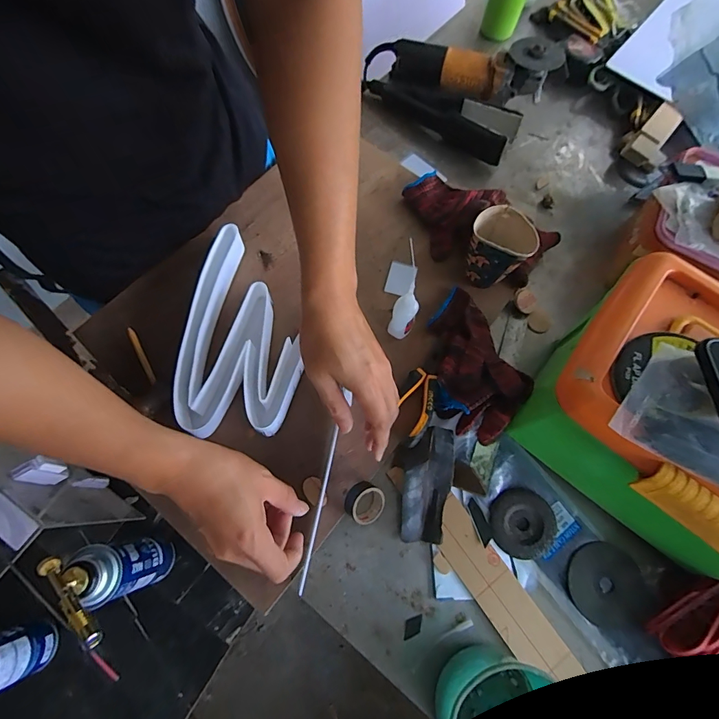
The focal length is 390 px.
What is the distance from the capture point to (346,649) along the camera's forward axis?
1045mm

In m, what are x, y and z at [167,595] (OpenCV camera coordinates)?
(-0.284, 0.349, 0.579)

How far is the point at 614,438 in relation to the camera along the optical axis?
0.322 meters

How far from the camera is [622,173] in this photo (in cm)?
67.7

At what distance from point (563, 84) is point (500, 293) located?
0.477 meters

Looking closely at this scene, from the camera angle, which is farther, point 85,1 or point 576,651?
point 576,651

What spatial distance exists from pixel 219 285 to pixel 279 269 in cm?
8.9

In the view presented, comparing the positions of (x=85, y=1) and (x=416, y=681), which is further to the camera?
(x=416, y=681)

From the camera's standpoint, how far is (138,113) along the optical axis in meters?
0.306

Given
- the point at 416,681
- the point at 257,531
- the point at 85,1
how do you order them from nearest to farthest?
the point at 85,1 < the point at 257,531 < the point at 416,681

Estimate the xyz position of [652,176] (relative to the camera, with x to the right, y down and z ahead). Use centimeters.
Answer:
(50.3, -31.4, 67.1)

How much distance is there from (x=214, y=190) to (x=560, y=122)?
0.623 metres

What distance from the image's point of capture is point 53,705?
525 millimetres

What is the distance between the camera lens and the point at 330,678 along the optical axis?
101.3cm

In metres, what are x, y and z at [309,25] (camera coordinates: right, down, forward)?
(-0.034, -0.230, 0.270)

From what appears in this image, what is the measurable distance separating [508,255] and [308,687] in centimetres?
113.9

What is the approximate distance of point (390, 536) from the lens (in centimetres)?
46.5

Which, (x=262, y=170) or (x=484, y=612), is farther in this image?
(x=262, y=170)

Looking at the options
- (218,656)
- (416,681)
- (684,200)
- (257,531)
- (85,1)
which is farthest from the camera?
(218,656)

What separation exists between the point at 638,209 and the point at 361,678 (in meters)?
1.213

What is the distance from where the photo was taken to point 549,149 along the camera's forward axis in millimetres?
689

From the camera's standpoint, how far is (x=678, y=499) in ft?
1.039

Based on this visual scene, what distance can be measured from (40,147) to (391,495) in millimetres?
466
